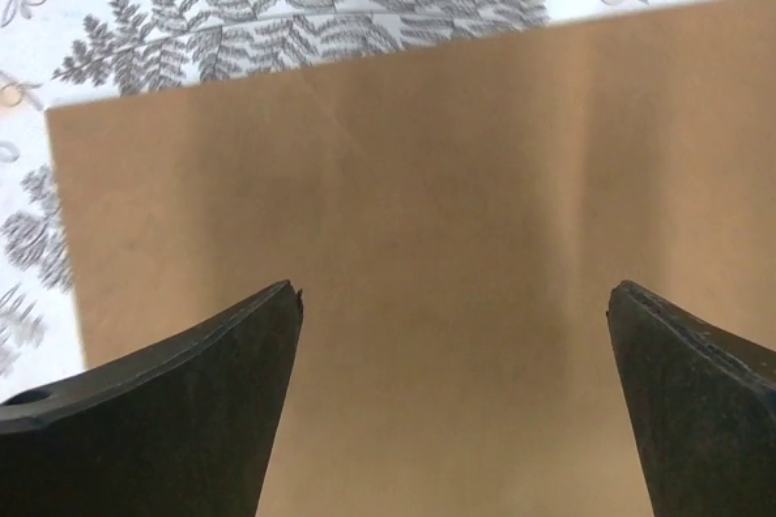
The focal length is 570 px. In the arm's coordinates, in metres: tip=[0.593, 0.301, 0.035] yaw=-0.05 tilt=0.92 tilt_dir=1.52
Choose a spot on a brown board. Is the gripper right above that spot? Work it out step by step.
Brown board: pixel (732, 152)
Where the gripper would land: (452, 287)
Gap right in the picture: about 0.088 m
Gap up in the picture: about 0.041 m
Picture right, in the arm's axes = (cos(yaw), sin(yaw)) = (cos(-0.05), sin(-0.05)) = (0.999, -0.050)
Picture up, in the arm's axes = (-sin(yaw), cos(yaw)) = (0.050, 0.999)
Move = gap right * picture right + gap up * picture up = 0.088 * (0.999, -0.050) + 0.041 * (0.050, 0.999) = (0.090, 0.037) m
New position = tip + move = (0.593, 0.301) + (0.090, 0.037) = (0.683, 0.338) m
Length of the move = sqrt(0.090^2 + 0.037^2) = 0.097 m
Lined up (within 0.02 m)? 0.097 >= 0.02, so no
